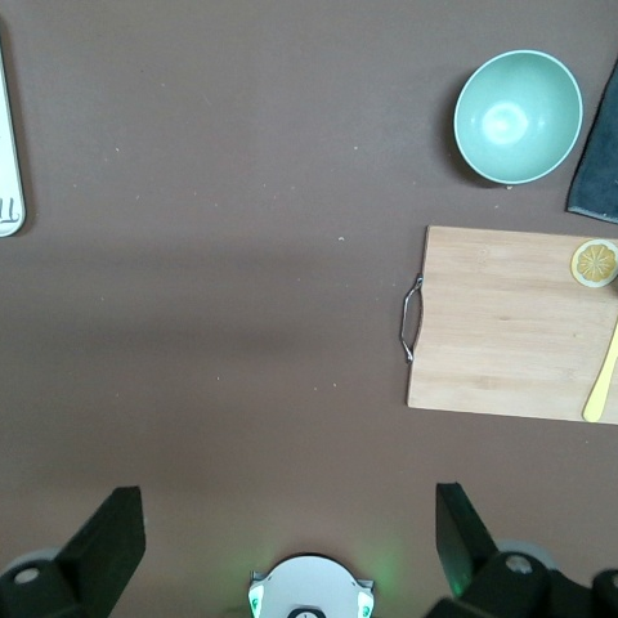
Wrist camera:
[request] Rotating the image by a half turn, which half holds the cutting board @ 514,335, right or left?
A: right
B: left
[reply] B
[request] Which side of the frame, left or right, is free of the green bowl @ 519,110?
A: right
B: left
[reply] B
